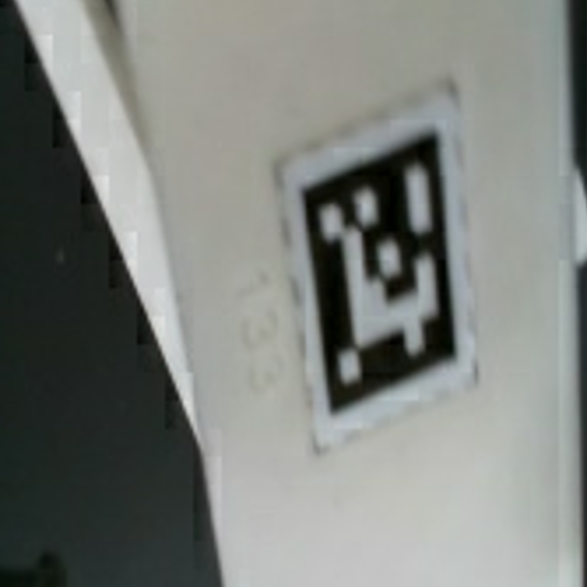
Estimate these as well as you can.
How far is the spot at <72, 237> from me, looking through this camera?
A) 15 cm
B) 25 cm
B
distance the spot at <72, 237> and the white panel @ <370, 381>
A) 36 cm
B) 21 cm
B
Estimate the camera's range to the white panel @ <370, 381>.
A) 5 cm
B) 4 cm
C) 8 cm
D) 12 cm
C
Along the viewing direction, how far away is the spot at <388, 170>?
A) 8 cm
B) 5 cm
A
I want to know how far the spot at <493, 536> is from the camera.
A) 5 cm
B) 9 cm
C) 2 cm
B
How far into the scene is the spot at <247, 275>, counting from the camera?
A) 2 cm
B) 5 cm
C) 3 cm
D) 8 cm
D
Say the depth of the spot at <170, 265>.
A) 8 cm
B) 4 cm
A
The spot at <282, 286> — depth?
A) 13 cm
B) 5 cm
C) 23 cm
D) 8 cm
D
